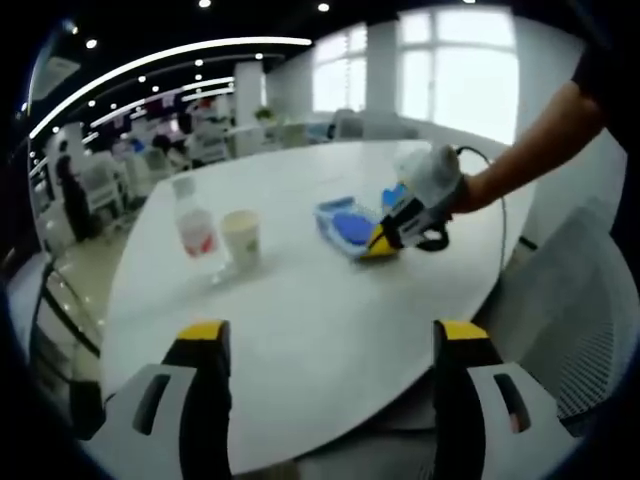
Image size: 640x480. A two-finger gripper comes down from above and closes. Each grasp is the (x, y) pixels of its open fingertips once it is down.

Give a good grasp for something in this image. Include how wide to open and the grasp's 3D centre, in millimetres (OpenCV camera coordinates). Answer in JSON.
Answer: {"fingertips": [[218, 242], [266, 229]], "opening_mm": 86, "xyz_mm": [-143, 1, 335]}

